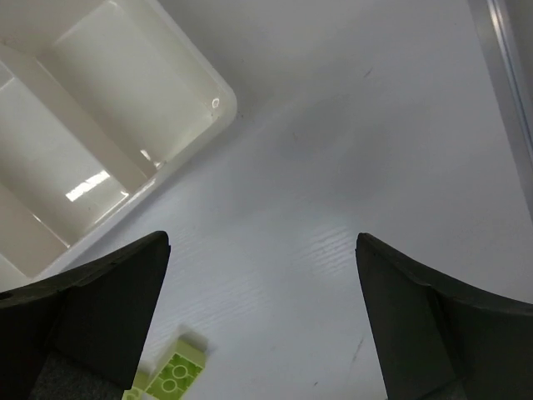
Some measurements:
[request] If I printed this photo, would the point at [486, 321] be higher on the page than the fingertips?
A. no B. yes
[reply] A
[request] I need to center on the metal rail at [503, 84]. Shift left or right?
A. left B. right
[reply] B
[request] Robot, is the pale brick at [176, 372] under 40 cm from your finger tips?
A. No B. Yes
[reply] B
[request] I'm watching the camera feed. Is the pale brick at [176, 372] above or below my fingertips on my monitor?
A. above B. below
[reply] B
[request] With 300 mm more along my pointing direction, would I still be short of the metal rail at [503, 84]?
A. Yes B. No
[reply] B
